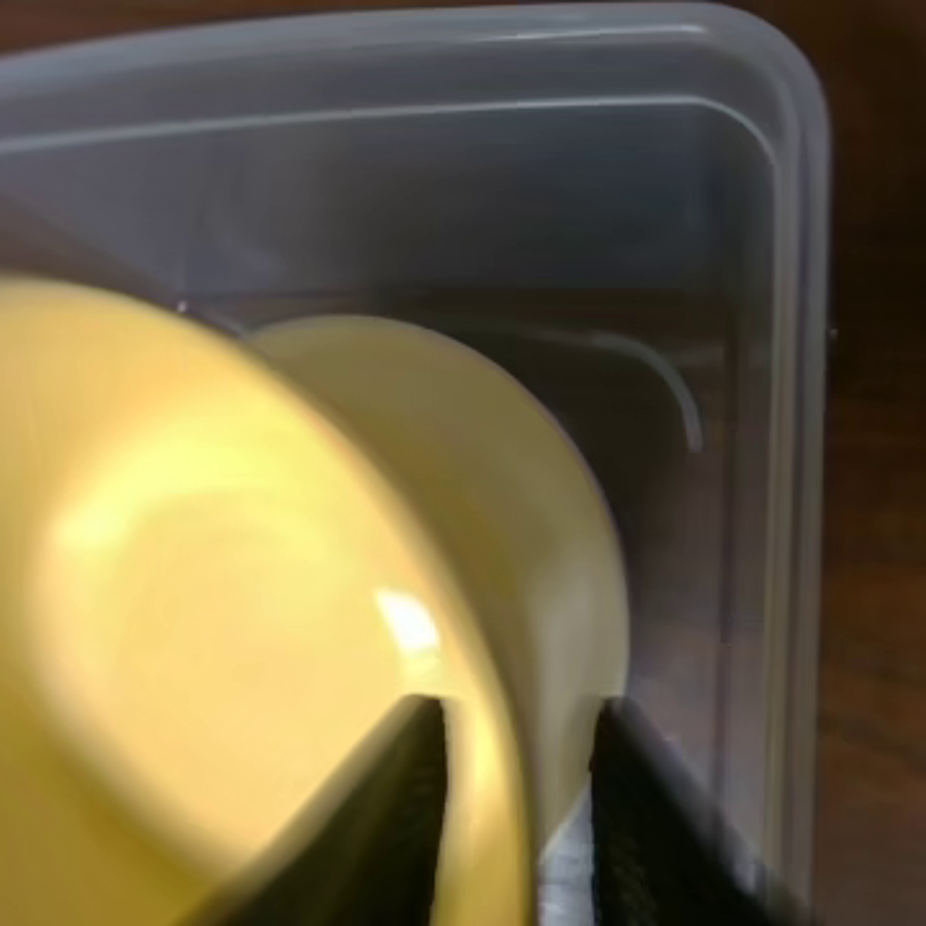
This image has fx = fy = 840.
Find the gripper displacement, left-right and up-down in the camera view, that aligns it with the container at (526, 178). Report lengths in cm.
right: 0.3 cm, up: 4.8 cm
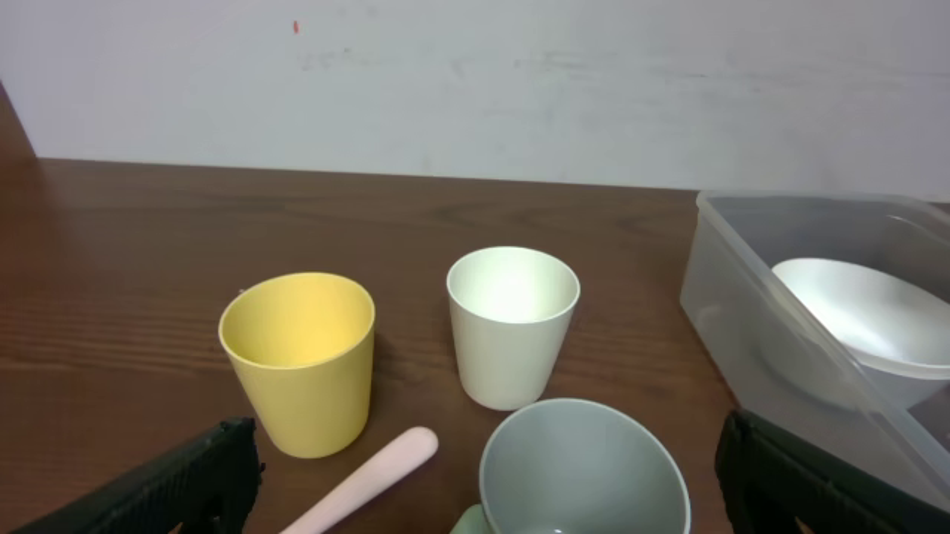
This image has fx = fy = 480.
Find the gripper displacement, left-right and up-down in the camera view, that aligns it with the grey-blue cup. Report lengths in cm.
right: 4.7 cm, down: 10.9 cm
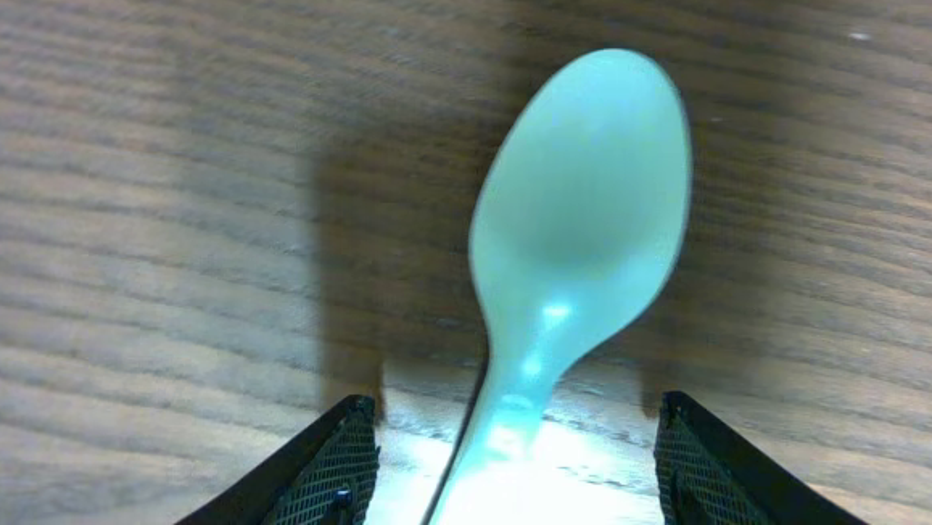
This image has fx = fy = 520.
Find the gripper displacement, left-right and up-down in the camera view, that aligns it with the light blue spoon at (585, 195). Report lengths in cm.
right: 1.4 cm, up: 4.0 cm
